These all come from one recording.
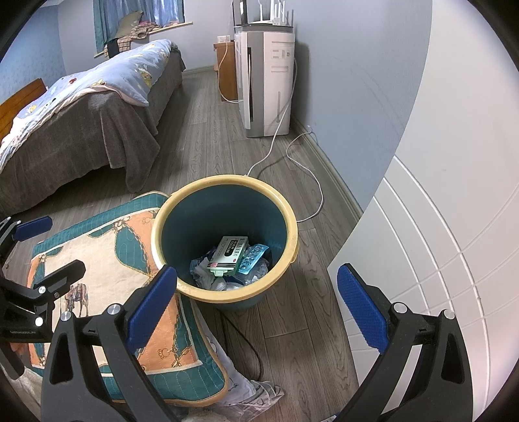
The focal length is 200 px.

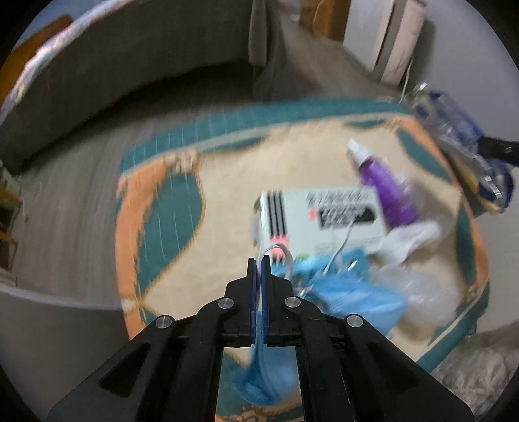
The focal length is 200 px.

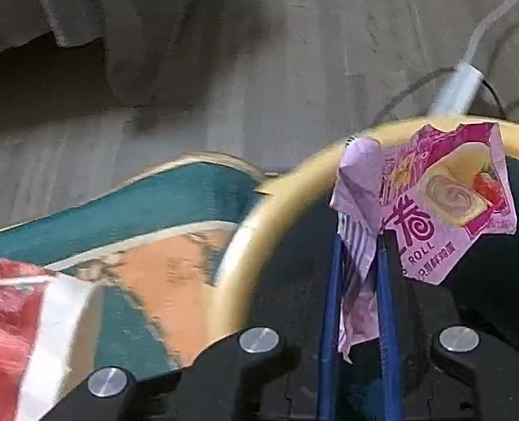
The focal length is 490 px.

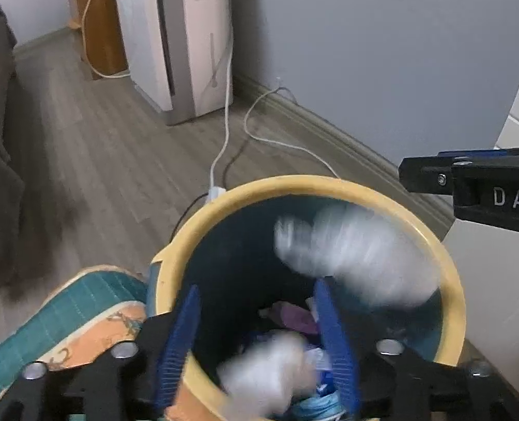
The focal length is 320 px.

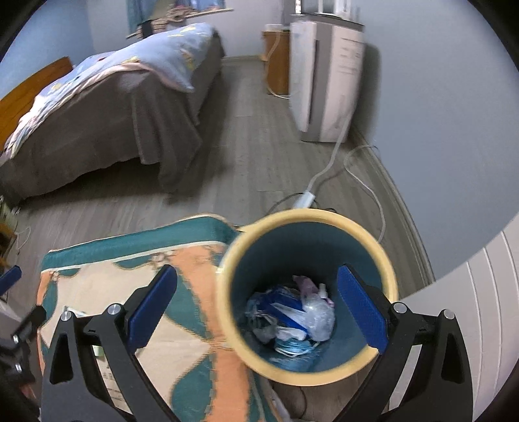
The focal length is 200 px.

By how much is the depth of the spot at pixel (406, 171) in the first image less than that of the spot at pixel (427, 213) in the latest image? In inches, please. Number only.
8.5
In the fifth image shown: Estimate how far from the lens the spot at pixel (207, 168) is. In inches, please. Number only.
31.4
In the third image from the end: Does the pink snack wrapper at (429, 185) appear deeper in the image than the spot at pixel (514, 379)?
yes
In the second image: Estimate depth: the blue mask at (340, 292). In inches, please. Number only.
5.4
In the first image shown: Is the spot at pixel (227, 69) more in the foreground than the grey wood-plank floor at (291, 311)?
no
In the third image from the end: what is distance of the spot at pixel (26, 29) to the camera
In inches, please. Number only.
27.2
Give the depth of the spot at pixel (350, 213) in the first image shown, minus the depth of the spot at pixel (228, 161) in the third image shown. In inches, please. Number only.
10.7
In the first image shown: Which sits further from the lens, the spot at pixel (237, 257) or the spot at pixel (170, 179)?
spot at pixel (170, 179)
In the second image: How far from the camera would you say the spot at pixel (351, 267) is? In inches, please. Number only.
6.5
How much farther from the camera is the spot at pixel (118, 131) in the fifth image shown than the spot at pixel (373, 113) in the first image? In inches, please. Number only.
4.2
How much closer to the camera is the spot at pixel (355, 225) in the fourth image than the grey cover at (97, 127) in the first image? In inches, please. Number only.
8.2
